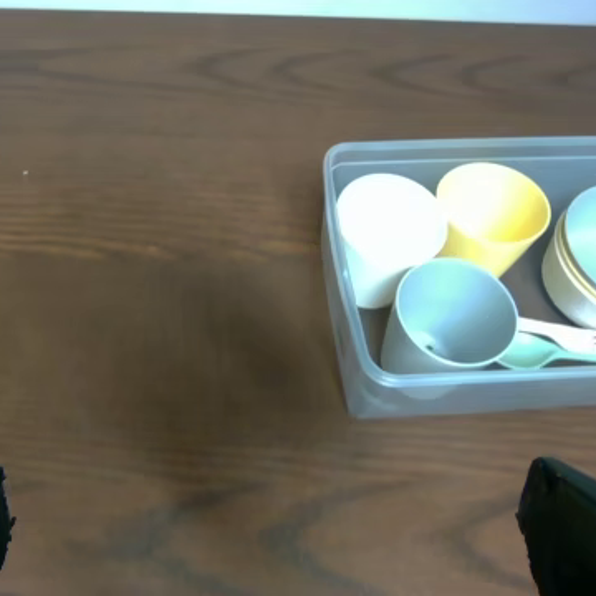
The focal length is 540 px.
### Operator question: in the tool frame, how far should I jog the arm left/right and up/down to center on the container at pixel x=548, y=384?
right: 17.5 cm, down: 11.2 cm

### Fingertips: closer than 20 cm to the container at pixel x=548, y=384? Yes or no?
no

